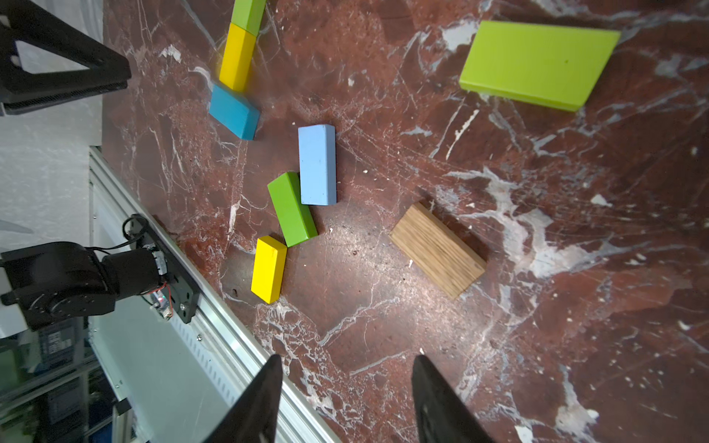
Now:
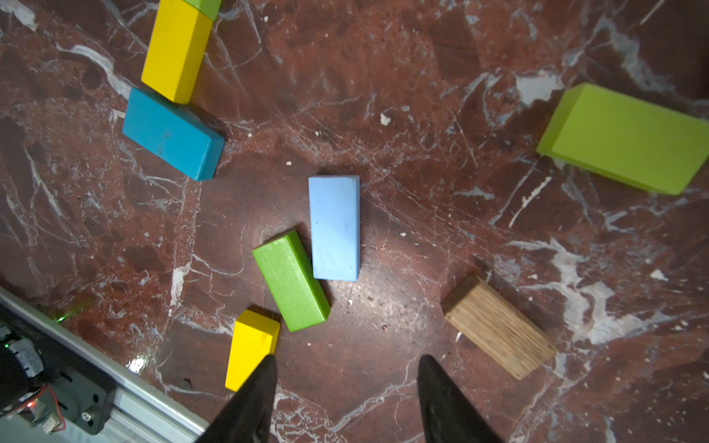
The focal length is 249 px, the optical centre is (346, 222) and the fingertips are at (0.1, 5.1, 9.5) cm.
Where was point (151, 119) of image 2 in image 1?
[220, 101]
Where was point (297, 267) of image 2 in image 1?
[291, 196]
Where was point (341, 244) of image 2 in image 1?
[317, 175]
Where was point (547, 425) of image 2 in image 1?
[499, 365]
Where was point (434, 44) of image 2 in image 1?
[381, 19]
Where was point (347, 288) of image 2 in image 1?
[328, 218]
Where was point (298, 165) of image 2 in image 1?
[298, 124]
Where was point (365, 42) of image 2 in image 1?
[337, 29]
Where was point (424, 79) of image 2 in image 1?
[376, 46]
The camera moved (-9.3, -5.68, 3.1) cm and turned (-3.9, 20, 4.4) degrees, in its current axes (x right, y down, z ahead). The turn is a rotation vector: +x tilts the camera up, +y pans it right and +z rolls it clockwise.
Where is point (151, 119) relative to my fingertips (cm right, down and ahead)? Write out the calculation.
In image 1: (220, 101)
Lens distortion: small
With the camera's turn undone = (220, 101) rotated by (3.9, -20, -4.4) degrees = (55, 53)
Shift in x = 55 - 151 = -96 px
Pixels from centre = 55 - 346 = -291 px
Depth = (focal length * move right - pixels from centre * move ahead) / shift = (249 * (-9.3) - (-291) * 3.1) / (-96) = (-2315.7 - (-902.1)) / (-96) = -1413.6 / (-96) = 14.7 cm
Right of the camera ≈ -11.5 cm
Down from the camera ≈ -5.7 cm
Offset = (right, down, depth) - fingertips = (-11.5, -5.7, 14.7) - (0.1, 5.1, 9.5) = (-11.6, -10.8, 5.2) cm
Between the fingers? no
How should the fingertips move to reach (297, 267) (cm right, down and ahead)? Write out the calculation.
In image 1: (291, 196)
Lens distortion: small
With the camera's turn undone = (291, 196) rotated by (3.9, -20, -4.4) degrees = (183, 182)
Shift in x = 183 - 297 = -114 px
Pixels from centre = 183 - 346 = -163 px
Depth = (focal length * move right - pixels from centre * move ahead) / shift = (249 * (-9.3) - (-163) * 3.1) / (-114) = (-2315.7 - (-505.3)) / (-114) = -1810.4 / (-114) = 15.9 cm
Right of the camera ≈ -3.2 cm
Down from the camera ≈ 2.7 cm
Offset = (right, down, depth) - fingertips = (-3.2, 2.7, 15.9) - (0.1, 5.1, 9.5) = (-3.3, -2.4, 6.4) cm
Between the fingers? no
